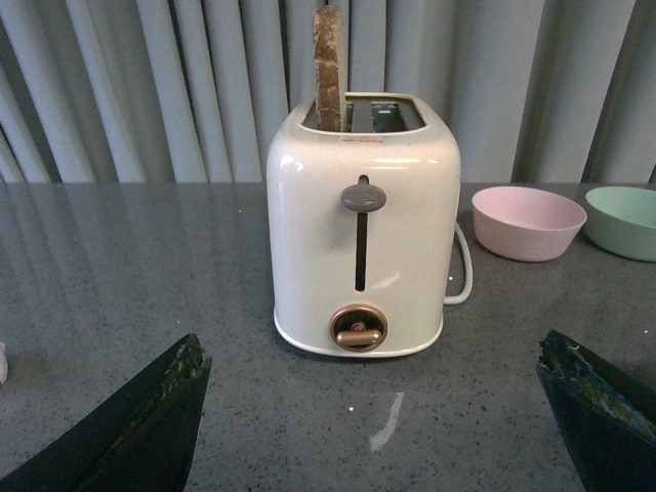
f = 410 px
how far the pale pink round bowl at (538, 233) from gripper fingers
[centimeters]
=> 35.4 centimeters
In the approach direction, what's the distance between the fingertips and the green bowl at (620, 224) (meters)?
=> 0.297 meters
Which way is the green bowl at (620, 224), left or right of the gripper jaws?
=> right
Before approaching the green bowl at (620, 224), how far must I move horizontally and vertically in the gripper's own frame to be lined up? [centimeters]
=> right: 29.3 centimeters; down: 11.5 centimeters
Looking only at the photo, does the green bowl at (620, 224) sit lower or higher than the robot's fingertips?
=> higher
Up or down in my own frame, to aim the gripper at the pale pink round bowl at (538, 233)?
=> down
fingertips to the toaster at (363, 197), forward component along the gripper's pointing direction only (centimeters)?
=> 11.3 centimeters
